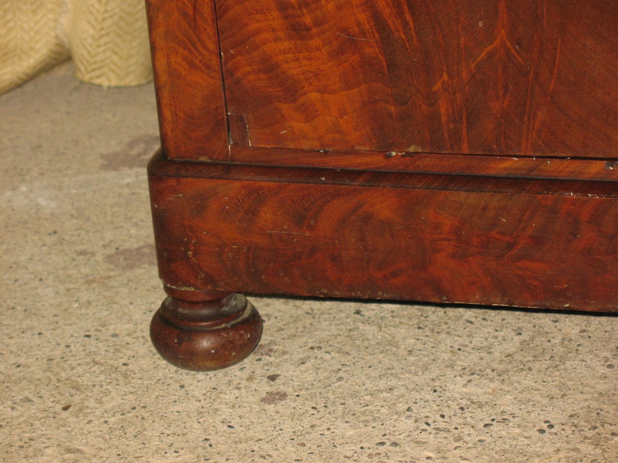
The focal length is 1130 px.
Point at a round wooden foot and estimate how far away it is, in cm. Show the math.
Pixel: (206, 329)
Opposite edges: (150, 331), (261, 327)
Span in the image = sqrt((261 - 150)**2 + (331 - 327)**2) = 111 px
Physical span ~ 9.5 cm
Depth = focal length * physical span / span in the image = 1130 * 9.5 / 111 = 96.7 cm
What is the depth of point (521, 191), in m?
0.86
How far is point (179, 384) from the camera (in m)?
0.97
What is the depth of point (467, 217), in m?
0.88
